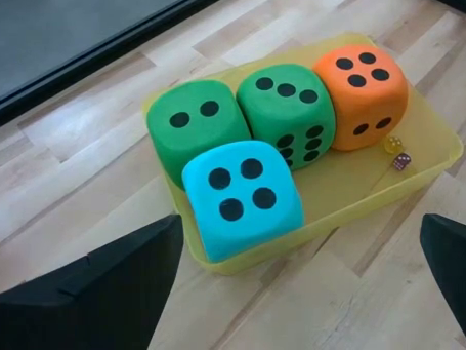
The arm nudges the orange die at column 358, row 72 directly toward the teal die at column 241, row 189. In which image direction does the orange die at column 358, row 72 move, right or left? left
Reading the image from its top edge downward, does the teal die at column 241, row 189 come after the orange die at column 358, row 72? yes
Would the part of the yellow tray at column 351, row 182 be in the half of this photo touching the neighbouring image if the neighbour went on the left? no
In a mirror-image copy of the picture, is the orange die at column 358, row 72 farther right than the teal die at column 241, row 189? no
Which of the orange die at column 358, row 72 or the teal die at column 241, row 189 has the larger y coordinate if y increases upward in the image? the orange die
